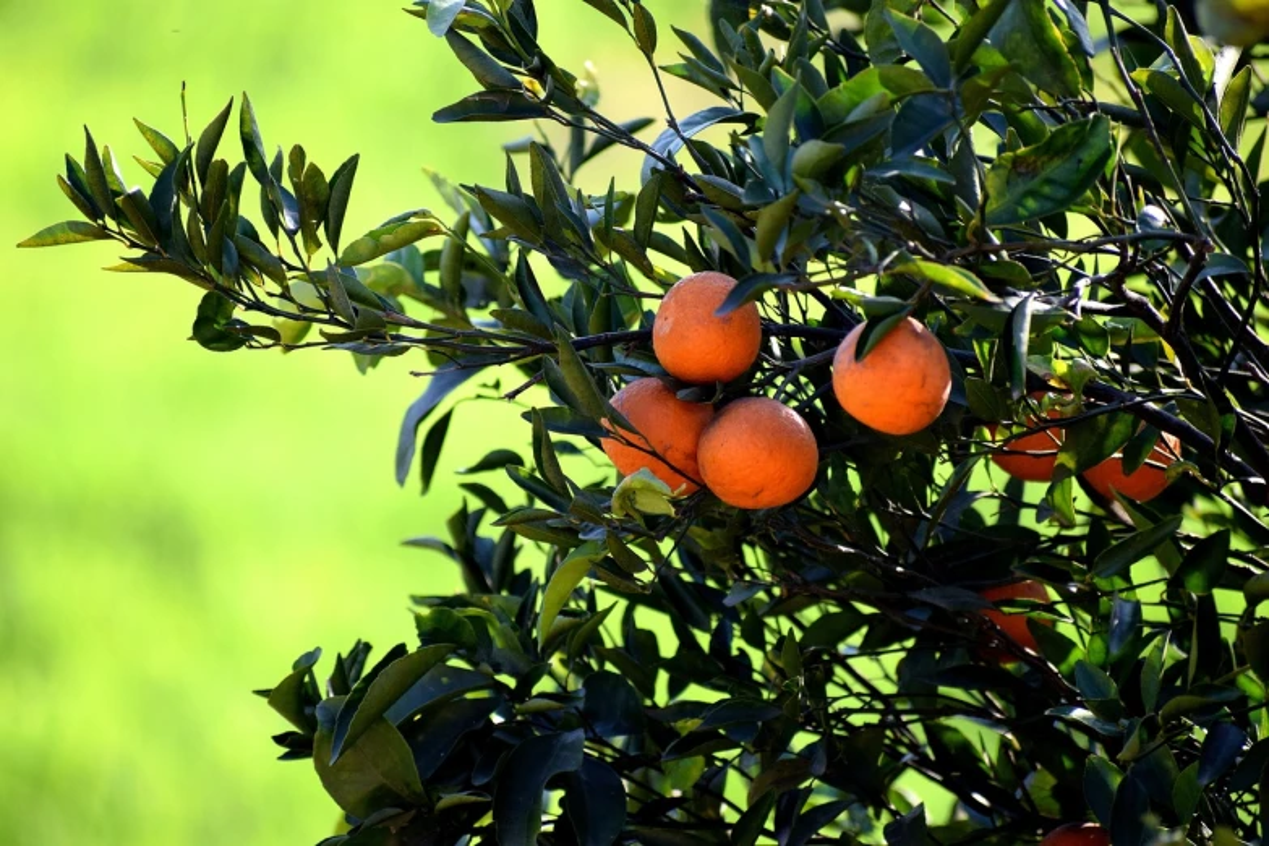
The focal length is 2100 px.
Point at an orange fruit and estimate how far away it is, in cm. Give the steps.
Pixel: (757, 454)
Edges: (700, 451), (819, 457)
Size in the image = √((819 − 700)² + (457 − 451)²) = 119 px
Physical size ≈ 7.1 cm
Depth = focal length × physical size ÷ size in the image = 2100 × 7.1 ÷ 119 = 125.3 cm
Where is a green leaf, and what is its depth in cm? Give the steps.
Pixel: (1047, 172)
Edges: (987, 213), (1109, 133)
Size in the image = √((1109 − 987)² + (213 − 133)²) = 146 px
Physical size ≈ 8.0 cm
Depth = focal length × physical size ÷ size in the image = 2100 × 8.0 ÷ 146 = 115.1 cm
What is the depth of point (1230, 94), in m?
1.361
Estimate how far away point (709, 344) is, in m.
1.255
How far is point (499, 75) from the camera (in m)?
1.361
